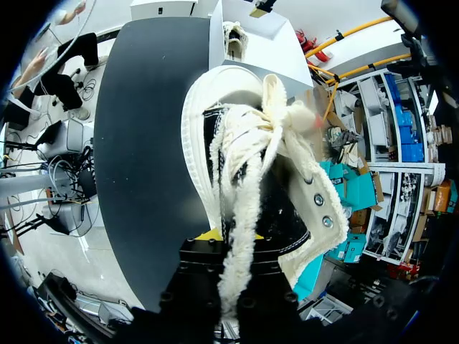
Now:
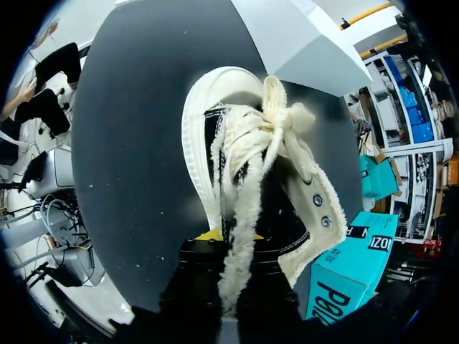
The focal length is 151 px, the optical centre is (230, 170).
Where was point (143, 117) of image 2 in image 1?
[133, 109]
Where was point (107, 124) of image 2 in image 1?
[116, 110]
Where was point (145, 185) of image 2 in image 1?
[128, 140]
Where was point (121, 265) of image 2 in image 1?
[106, 181]
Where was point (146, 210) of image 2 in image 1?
[126, 152]
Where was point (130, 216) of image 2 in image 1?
[117, 154]
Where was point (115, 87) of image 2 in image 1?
[121, 91]
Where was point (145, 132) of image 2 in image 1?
[132, 116]
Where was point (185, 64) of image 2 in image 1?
[158, 81]
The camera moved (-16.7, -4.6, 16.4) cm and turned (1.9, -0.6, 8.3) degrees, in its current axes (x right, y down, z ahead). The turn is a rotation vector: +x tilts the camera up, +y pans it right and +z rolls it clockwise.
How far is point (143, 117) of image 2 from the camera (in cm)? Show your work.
Same point in image 1: (133, 109)
Lens distortion: too large to triangulate
Estimated depth ≈ 16.5 cm
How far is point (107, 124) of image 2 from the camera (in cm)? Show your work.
Same point in image 1: (116, 110)
Lens distortion: too large to triangulate
Estimated depth ≈ 14.6 cm
